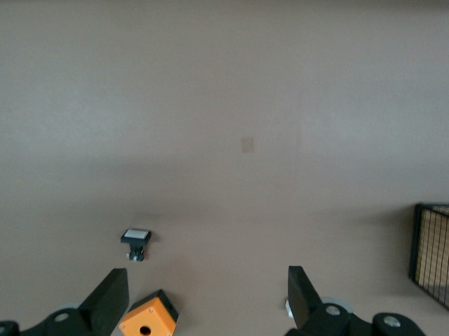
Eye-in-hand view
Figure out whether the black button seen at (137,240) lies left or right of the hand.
left
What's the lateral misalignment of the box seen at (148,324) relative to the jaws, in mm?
left: 135
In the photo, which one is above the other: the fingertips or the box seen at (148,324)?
the fingertips
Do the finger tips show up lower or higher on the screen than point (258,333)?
higher
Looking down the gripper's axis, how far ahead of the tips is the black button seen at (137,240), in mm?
344
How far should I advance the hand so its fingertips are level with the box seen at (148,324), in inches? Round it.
12
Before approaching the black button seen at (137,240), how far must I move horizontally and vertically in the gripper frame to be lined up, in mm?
left: 161, then down: 100
